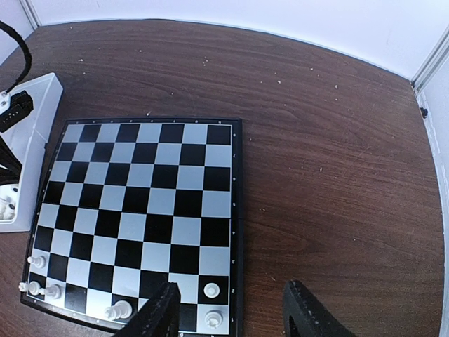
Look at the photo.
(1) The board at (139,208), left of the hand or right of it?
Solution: left
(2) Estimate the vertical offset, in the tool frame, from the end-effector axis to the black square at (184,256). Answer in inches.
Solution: down 3.8in
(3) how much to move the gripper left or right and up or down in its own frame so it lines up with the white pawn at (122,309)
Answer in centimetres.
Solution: left 10.9cm; down 12.5cm
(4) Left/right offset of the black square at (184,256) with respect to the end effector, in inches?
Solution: left 1.9in
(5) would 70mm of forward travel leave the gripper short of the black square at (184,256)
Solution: yes
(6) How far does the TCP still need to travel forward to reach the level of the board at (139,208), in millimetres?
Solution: 155mm
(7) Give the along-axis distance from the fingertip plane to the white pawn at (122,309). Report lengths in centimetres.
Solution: 5.9cm
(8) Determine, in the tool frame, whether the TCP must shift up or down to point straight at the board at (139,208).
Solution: down
